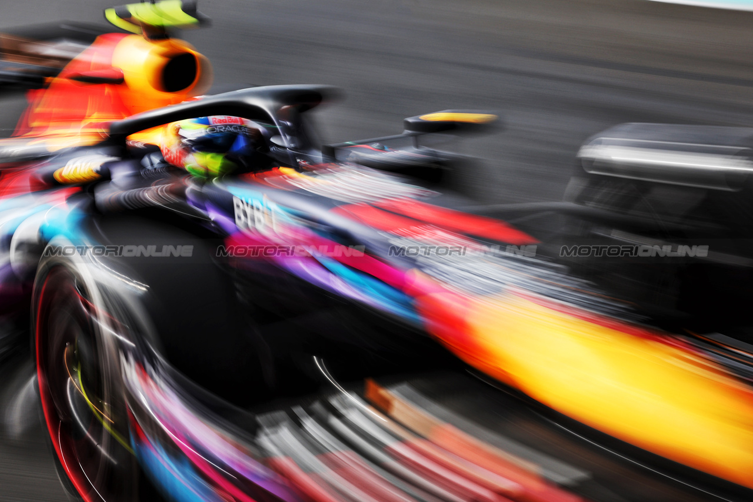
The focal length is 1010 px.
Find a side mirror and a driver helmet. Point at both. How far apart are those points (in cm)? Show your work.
Side mirror: pixel (452, 122), depth ≈ 270.8 cm
Driver helmet: pixel (212, 144), depth ≈ 247.9 cm
Offset across the image ≈ 60.9 cm
Depth offset = 270.8 - 247.9 = 22.9 cm
Total distance = sqrt(offset across the image^2 + depth offset^2) = sqrt(60.9^2 + 22.9^2) = 65.1 cm
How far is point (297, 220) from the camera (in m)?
2.141
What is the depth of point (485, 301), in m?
1.893
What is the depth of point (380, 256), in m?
2.018
